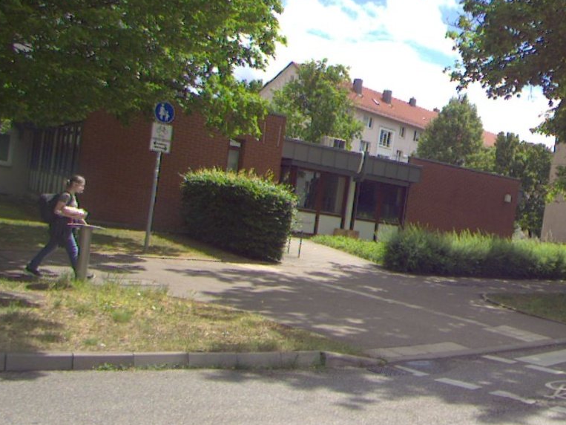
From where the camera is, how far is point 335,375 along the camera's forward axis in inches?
303

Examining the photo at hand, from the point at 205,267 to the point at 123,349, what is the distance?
7502 mm

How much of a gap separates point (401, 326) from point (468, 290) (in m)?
6.83

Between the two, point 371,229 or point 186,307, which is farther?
point 371,229

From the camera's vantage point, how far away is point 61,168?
2563cm

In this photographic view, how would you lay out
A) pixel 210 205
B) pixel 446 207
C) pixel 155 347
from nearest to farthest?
1. pixel 155 347
2. pixel 210 205
3. pixel 446 207

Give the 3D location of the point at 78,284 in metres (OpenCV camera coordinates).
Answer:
(-2.65, 0.95, 10.66)

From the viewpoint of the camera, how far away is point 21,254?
13.7 m

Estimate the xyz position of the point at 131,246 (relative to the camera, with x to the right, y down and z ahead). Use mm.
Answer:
(-3111, 731, 16828)

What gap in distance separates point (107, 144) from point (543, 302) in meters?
12.1

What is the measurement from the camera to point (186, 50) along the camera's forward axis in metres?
7.63

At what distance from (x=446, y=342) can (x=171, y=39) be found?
5.45m

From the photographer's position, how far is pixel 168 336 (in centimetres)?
820

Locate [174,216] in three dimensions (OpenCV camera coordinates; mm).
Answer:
(-2904, 147, 21807)

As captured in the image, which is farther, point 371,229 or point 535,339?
point 371,229

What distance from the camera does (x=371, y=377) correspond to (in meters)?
7.65

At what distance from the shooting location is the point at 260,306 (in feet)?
37.3

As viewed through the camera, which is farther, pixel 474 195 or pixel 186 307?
pixel 474 195

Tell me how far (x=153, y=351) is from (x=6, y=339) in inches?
49.7

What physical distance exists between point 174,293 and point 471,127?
184 feet

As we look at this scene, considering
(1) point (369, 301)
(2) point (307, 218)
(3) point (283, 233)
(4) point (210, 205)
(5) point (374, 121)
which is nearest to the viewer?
(1) point (369, 301)

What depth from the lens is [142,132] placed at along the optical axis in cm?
2138

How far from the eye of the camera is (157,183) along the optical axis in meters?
21.6
